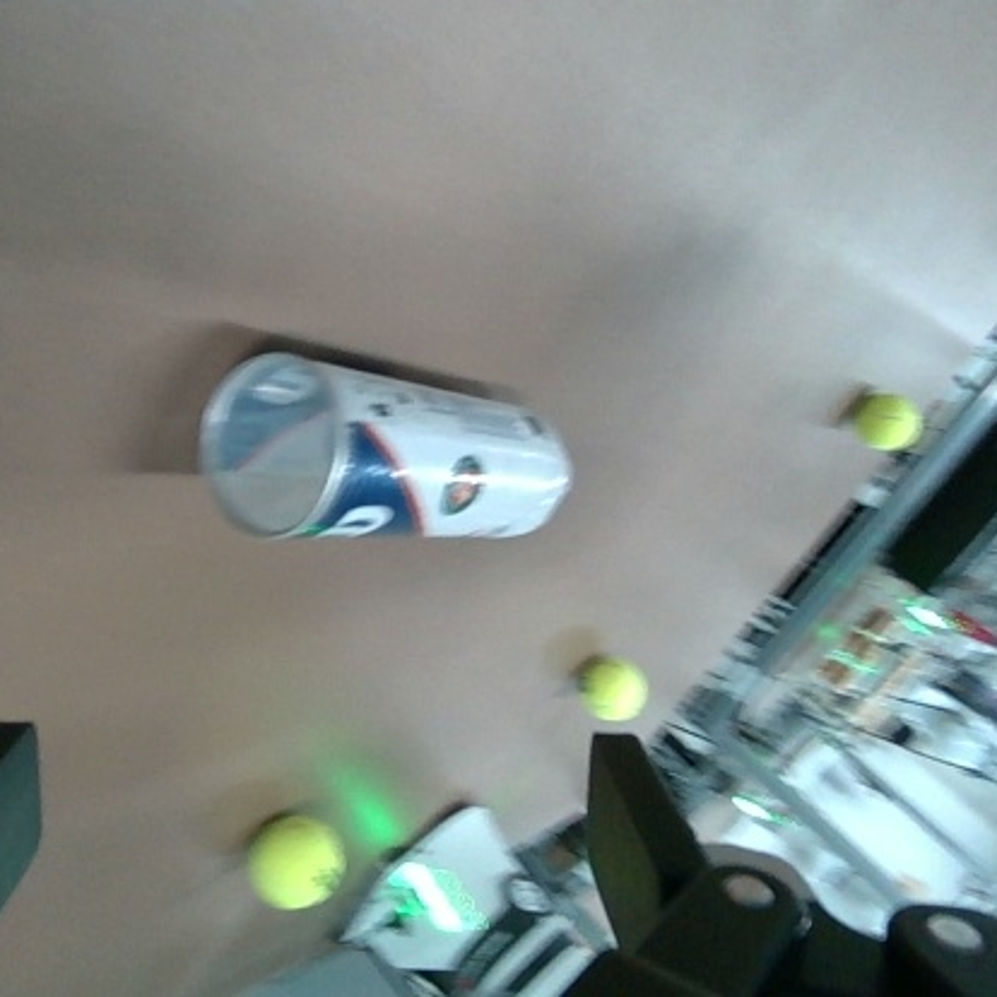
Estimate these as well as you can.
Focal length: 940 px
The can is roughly 7 centimetres across.
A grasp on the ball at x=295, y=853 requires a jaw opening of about 7 centimetres.
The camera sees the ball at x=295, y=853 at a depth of 70 centimetres.
